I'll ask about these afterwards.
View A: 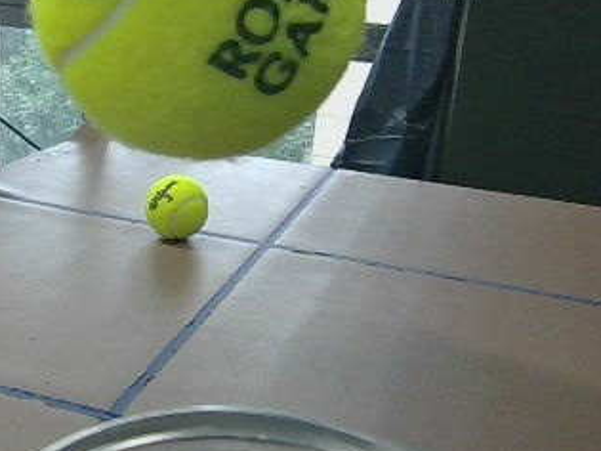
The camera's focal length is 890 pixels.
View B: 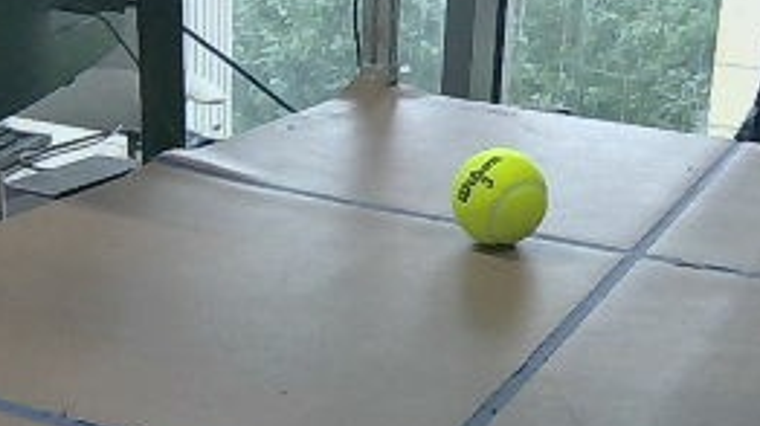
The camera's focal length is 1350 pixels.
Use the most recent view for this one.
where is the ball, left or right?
right
